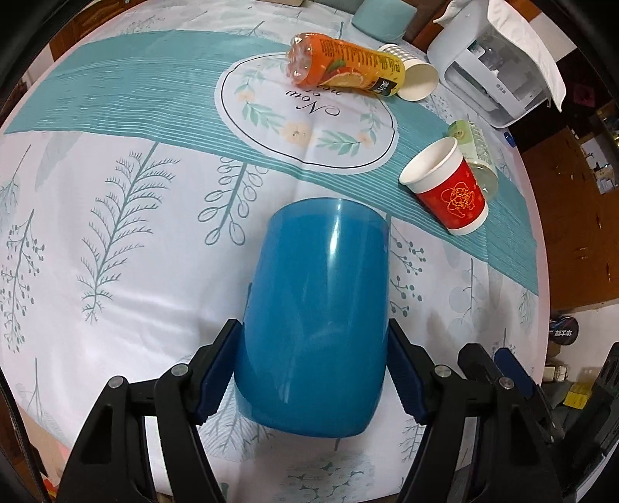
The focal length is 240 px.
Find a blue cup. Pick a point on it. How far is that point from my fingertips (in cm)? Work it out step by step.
Where the fingertips would meet: pixel (307, 324), depth ≈ 13.1 cm
Blue cup: pixel (312, 355), depth ≈ 8.3 cm
Forward = object depth - fingertip depth = 8.3 - 13.1 = -4.8 cm
Right of the fingertips ≈ 0.2 cm
Down from the fingertips ≈ -0.1 cm
Total distance = sqrt(forward^2 + right^2 + down^2) = sqrt((-4.8)^2 + 0.2^2 + (-0.1)^2) = 4.8 cm
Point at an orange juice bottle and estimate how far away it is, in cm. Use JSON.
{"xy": [319, 60], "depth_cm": 16.0}
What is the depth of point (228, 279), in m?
0.144
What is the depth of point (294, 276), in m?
0.096
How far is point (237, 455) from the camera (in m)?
0.117
